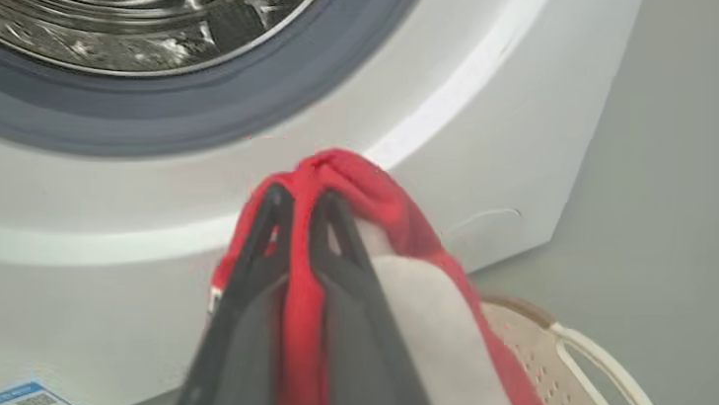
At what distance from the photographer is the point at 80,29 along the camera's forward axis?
57.7 centimetres

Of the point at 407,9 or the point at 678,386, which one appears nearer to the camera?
the point at 407,9

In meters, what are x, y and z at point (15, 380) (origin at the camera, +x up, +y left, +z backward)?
(-0.153, 0.292, -0.395)

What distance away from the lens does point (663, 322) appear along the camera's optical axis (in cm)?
55.1

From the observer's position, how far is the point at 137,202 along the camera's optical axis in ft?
1.089

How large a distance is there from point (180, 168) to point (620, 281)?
1.651 ft

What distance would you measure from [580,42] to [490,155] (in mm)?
108

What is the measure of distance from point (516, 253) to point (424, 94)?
0.286 meters

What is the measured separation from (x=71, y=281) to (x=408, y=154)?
0.263 m

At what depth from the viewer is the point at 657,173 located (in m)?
0.680

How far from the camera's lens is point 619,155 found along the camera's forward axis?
707mm

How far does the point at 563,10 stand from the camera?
327 millimetres

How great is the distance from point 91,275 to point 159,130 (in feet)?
0.408

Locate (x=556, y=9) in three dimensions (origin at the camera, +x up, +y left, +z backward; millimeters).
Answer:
(127, -129, -324)

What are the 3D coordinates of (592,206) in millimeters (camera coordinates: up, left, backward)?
(-4, -296, -656)

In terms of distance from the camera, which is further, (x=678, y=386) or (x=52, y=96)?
(x=678, y=386)

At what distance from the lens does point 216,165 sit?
1.108 feet

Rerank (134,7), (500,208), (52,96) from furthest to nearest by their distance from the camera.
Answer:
1. (134,7)
2. (500,208)
3. (52,96)

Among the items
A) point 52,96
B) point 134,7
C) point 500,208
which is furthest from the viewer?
point 134,7

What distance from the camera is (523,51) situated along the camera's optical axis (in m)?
0.341

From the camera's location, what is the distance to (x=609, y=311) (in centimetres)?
56.4

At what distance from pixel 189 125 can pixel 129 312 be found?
0.178 metres

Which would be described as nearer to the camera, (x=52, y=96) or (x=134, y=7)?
(x=52, y=96)
